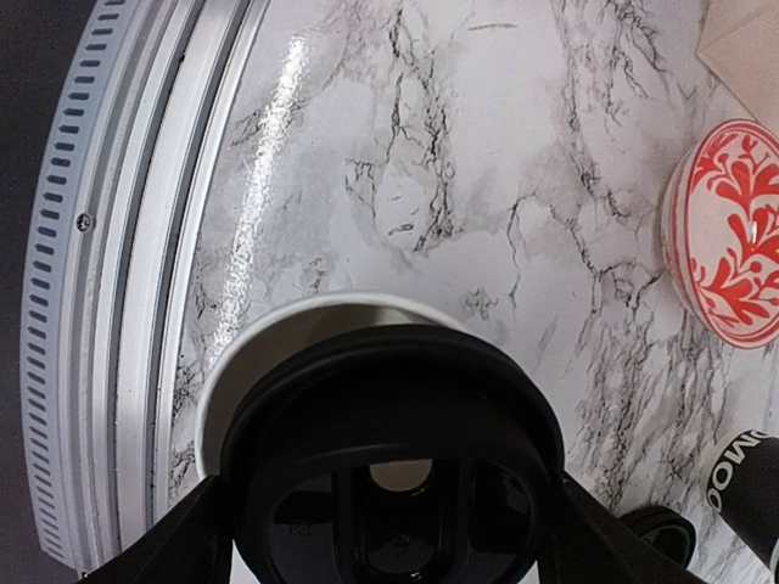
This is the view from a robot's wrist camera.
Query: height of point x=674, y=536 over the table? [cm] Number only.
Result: 2.4
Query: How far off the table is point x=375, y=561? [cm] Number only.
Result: 13.0
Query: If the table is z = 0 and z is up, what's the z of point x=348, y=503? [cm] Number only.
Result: 13.4
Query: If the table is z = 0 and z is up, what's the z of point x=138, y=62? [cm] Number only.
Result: 0.0
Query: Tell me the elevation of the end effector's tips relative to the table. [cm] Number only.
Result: 11.6
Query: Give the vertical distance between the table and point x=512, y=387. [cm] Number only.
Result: 12.2
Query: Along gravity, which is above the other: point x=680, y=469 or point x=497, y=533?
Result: point x=497, y=533
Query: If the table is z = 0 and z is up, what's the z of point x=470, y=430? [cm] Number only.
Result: 13.7
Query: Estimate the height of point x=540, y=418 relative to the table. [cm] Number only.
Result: 12.2
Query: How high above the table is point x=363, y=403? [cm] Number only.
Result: 13.2
